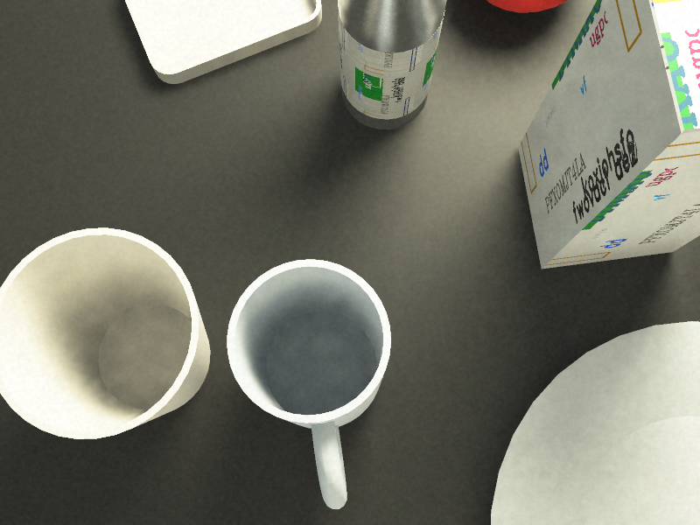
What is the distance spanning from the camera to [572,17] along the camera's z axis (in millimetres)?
469

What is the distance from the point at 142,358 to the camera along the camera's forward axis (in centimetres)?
42.1

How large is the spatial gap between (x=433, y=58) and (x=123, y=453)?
26.2 centimetres

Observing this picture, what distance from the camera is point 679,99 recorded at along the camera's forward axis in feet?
0.81

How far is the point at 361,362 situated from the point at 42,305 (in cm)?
16.3

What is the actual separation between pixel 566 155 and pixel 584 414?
136 millimetres

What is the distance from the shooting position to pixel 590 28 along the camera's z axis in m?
0.31

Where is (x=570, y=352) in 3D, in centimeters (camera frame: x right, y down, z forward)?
(11.9, 4.9, 42.3)

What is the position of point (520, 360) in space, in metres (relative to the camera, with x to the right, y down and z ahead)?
(0.092, 0.053, 0.423)

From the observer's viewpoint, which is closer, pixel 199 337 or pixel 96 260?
pixel 199 337

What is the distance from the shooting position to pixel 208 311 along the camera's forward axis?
430mm

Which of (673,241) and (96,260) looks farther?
(673,241)

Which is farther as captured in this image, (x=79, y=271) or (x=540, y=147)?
(x=540, y=147)

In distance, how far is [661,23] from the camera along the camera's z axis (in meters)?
0.25

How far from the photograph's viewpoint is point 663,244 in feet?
1.35

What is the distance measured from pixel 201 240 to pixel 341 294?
0.11 meters

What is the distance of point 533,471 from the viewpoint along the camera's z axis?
1.293ft
